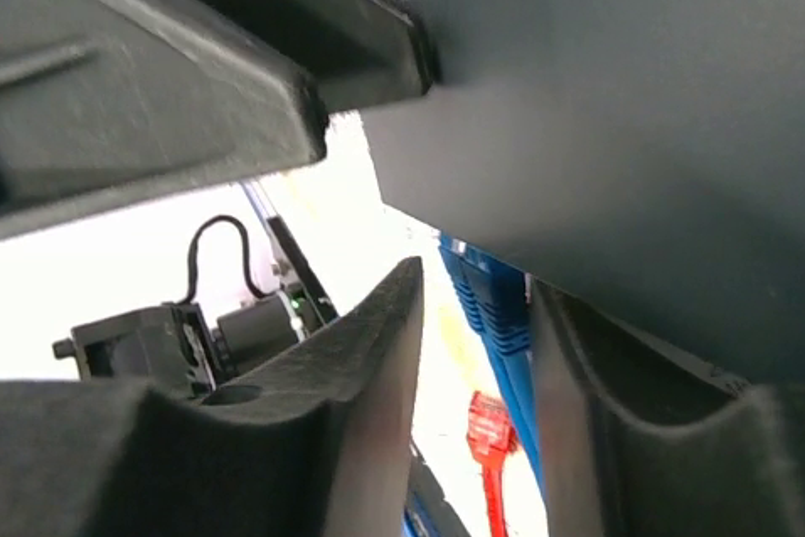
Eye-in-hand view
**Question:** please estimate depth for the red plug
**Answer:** The depth is 192 millimetres.

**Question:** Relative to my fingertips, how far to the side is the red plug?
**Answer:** It comes to 4 millimetres right.

